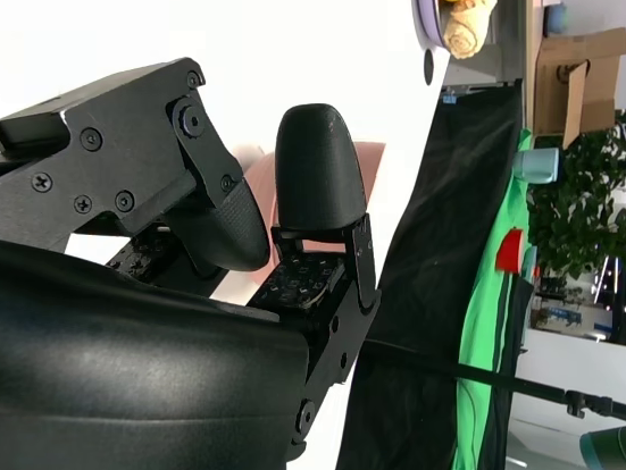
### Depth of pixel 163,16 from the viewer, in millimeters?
It's about 264 mm away.

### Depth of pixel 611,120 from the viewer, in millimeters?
It's about 1662 mm away.

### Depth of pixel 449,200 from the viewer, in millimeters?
It's about 963 mm away.

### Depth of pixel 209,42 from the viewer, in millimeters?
It's about 301 mm away.

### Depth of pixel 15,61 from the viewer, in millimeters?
It's about 195 mm away.

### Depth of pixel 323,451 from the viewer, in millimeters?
It's about 542 mm away.

